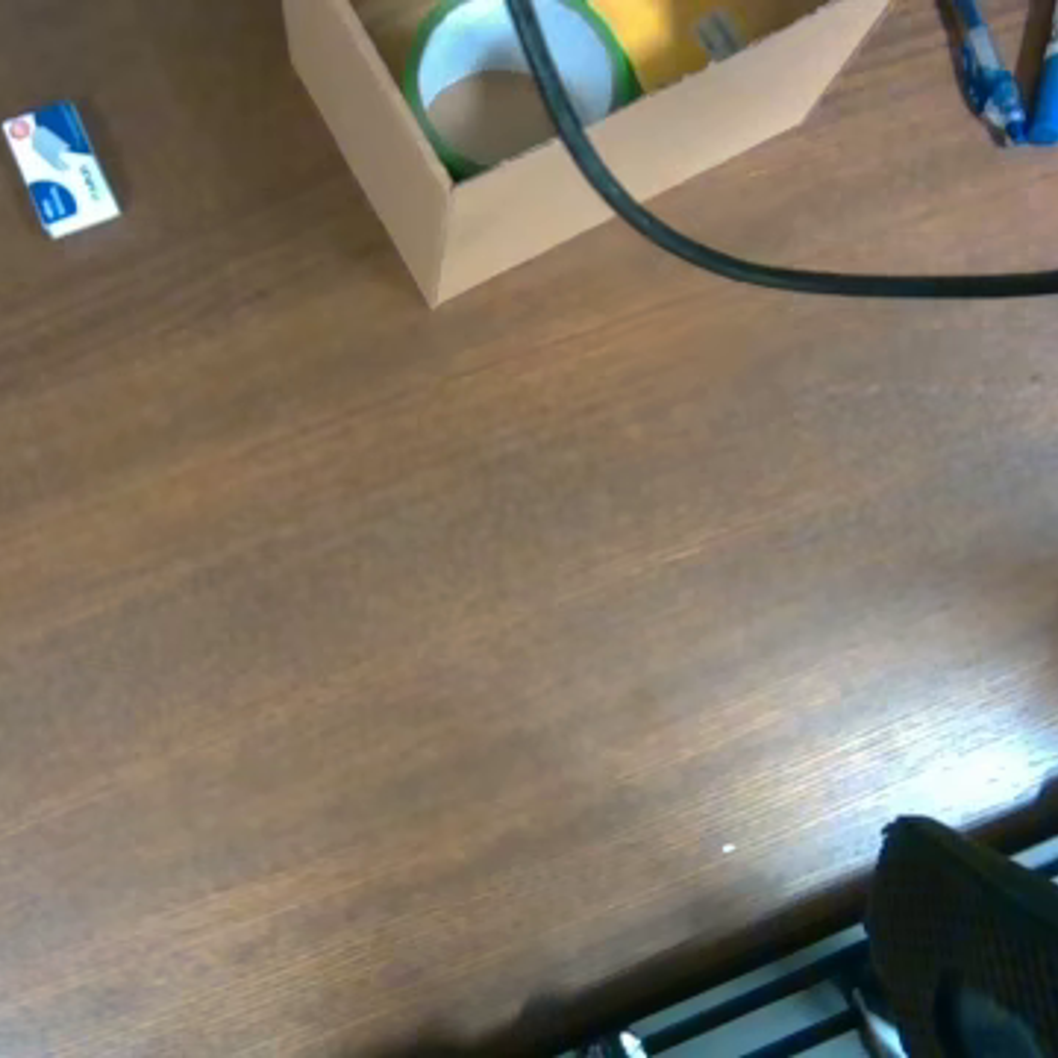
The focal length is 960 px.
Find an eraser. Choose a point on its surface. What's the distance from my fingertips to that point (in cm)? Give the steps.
Where the fingertips would meet: at (409, 868), depth ≈ 9.5 cm
Eraser: at (74, 204), depth ≈ 39.6 cm
Forward = object depth − fingertip depth = 39.6 − 9.5 = 30.1 cm
Right of the fingertips ≈ -14.2 cm
Down from the fingertips ≈ -17.0 cm
Straight-line distance = √(forward² + right² + down²) = √(30.1² + (-14.2)² + (-17.0)²) = 37.4 cm
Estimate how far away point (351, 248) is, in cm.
41.3
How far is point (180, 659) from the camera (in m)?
0.384
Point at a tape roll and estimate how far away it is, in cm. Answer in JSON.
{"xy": [459, 60], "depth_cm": 40.7}
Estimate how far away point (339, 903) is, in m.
0.372
